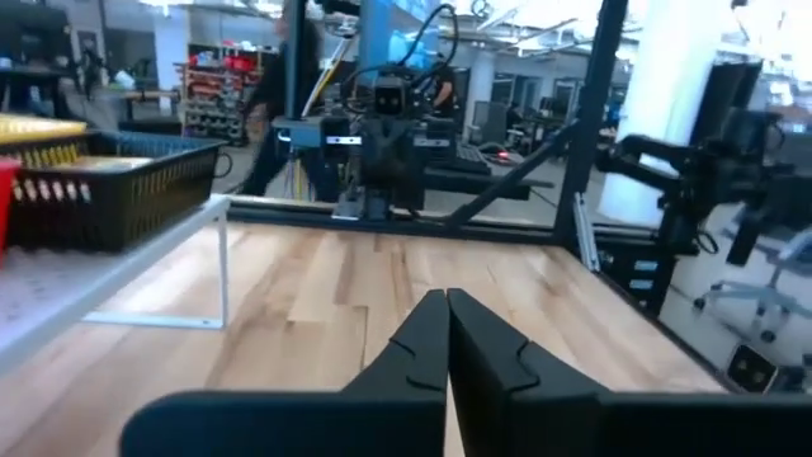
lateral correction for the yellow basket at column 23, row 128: Left
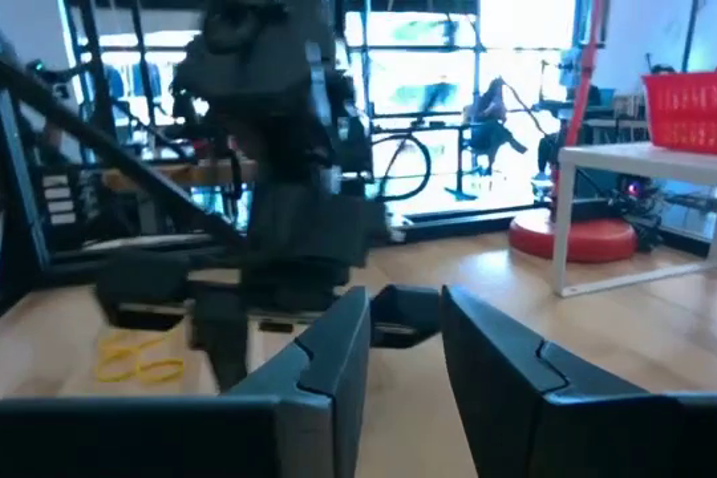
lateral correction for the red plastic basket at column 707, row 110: Right
